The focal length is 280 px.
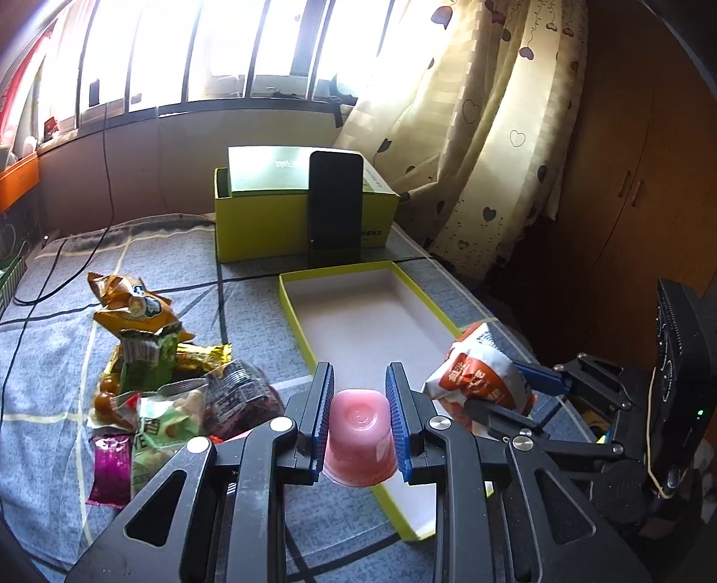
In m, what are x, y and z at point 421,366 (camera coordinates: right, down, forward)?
(0.068, 0.067, 0.275)

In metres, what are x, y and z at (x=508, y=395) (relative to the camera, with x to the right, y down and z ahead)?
(0.097, 0.060, 0.149)

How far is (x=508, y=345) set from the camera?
0.322 meters

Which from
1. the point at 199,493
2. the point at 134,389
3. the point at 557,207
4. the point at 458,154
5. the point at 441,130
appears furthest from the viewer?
the point at 557,207

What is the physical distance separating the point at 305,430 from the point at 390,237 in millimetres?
460

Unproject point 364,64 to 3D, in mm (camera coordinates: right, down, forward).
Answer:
(21, -573, 484)

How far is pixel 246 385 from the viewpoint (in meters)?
0.192

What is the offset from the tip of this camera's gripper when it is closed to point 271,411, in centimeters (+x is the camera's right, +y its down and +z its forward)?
(-6.6, 5.1, 6.5)

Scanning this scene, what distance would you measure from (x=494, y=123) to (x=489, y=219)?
12.24 inches

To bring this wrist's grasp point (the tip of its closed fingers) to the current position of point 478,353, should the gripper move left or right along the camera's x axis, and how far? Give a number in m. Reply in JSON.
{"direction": "right", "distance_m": 0.081}

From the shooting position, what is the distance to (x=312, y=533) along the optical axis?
0.138m

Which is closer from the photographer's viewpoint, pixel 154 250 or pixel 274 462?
pixel 274 462

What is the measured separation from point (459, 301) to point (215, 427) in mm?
337

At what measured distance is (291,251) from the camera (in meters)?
0.381

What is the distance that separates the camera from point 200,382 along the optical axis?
0.575 feet

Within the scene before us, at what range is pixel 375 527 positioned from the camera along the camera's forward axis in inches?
5.85

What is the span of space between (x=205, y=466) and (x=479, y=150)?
0.828 meters

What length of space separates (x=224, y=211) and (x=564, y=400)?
492 mm

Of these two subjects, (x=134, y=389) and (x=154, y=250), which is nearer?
(x=134, y=389)

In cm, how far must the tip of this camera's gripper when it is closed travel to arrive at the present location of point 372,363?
13.9

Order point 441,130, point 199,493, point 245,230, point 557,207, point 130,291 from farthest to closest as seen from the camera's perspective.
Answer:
1. point 557,207
2. point 441,130
3. point 245,230
4. point 130,291
5. point 199,493

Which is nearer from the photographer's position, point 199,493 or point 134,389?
point 199,493

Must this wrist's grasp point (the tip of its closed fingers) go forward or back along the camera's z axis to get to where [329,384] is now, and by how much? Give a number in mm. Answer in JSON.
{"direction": "back", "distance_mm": 24}

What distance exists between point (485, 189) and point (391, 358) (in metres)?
0.695

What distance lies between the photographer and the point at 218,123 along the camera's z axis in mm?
432

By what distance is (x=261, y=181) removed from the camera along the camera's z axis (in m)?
0.319

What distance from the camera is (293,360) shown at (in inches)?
9.95
